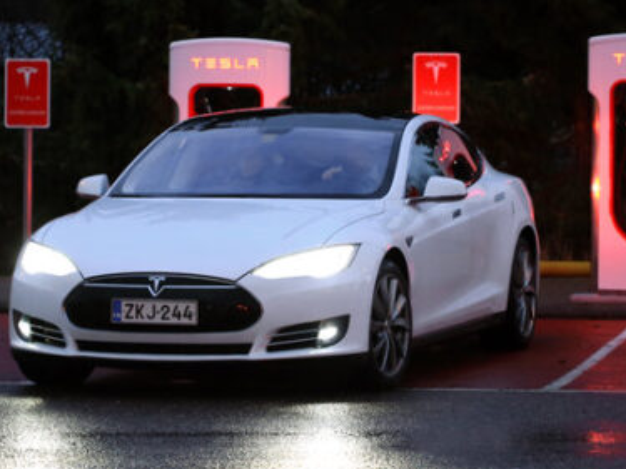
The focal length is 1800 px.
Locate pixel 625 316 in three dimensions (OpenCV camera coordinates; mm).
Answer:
(2645, 694, 15189)

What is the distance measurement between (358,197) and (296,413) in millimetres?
1841

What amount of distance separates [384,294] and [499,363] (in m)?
2.01

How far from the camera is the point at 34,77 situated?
16576mm

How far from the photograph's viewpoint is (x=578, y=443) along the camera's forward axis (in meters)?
8.36

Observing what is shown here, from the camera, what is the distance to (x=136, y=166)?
459 inches

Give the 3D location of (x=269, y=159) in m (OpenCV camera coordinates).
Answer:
(-0.27, -0.47, 11.37)

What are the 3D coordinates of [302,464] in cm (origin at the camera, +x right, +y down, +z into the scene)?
(-4, 99, 774)

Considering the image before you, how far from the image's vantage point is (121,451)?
26.9ft

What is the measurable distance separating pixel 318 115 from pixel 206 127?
75 centimetres

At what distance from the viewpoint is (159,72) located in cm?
2232

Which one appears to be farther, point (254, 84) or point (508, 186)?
point (254, 84)

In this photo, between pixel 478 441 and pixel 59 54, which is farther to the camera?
pixel 59 54

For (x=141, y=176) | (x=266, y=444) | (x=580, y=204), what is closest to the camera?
(x=266, y=444)

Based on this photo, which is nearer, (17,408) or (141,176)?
(17,408)

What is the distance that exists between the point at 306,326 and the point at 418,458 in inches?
77.7

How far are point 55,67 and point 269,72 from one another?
582cm

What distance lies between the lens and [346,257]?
993 cm

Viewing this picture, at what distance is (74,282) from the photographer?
988 cm

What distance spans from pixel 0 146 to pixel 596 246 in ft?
31.5

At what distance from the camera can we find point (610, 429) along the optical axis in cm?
879

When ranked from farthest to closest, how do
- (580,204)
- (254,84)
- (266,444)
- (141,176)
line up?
(580,204), (254,84), (141,176), (266,444)

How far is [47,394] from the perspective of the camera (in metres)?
10.2
